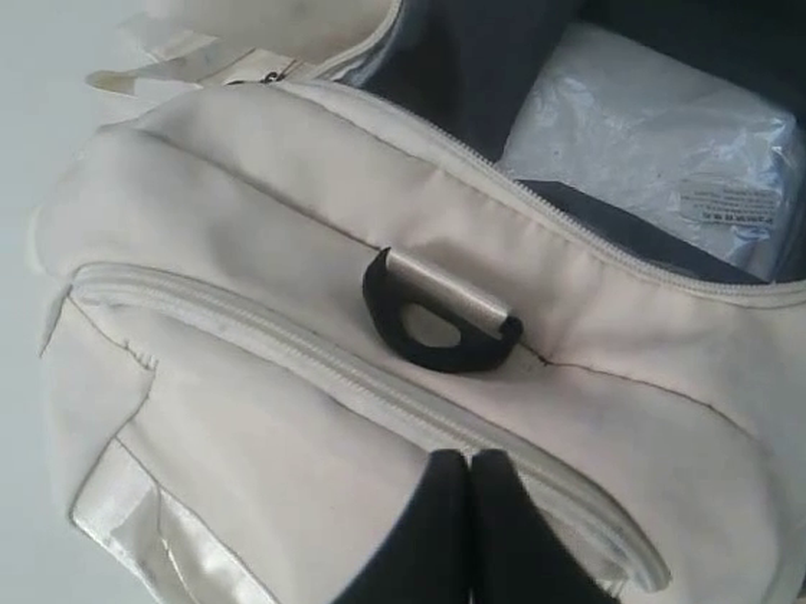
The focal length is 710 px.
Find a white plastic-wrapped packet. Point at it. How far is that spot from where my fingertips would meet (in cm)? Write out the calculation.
Where the fingertips would meet: pixel (469, 502), depth: about 12.0 cm
White plastic-wrapped packet: pixel (654, 143), depth: about 42.7 cm
Ahead = object depth - fingertip depth = 42.7 - 12.0 = 30.7 cm
Right of the fingertips: about 11.5 cm
Down from the fingertips: about -13.4 cm
Straight-line distance = sqrt(ahead^2 + right^2 + down^2) = sqrt(30.7^2 + 11.5^2 + (-13.4)^2) = 35.4 cm
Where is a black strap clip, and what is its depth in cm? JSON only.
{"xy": [432, 325], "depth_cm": 20.2}
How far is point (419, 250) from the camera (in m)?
0.208
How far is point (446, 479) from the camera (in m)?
0.103
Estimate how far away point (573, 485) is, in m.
0.177
